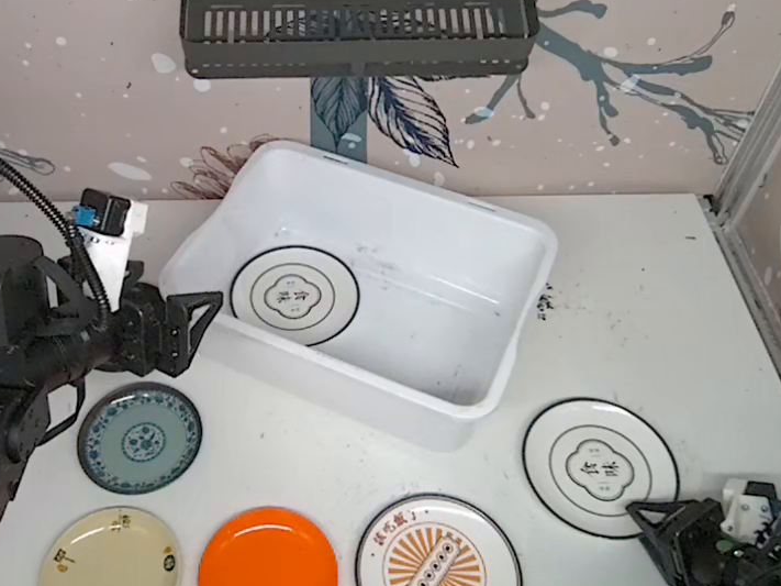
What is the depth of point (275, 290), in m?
1.124
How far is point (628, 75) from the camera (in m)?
1.110
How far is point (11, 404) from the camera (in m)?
0.522
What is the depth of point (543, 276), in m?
0.967
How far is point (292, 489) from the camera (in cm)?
94.2
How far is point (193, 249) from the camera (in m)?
0.990
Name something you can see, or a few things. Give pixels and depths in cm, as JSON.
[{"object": "white plate orange sunburst", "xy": [437, 577], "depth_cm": 87.0}, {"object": "green blue floral plate", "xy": [138, 438], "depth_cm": 98.5}, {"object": "black hanging wire basket", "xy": [464, 17], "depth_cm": 95.6}, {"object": "cream yellow plate", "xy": [110, 575], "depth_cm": 88.2}, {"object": "white plastic bin", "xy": [408, 308], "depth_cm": 111.6}]
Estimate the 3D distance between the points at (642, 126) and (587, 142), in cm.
7.8
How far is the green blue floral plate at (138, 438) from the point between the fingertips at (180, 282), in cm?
32.6
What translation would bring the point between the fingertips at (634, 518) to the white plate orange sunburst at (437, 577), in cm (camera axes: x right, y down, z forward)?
-22.8, 5.4, -3.4
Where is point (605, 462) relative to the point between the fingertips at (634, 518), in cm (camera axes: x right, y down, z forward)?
-1.3, -5.1, 5.2
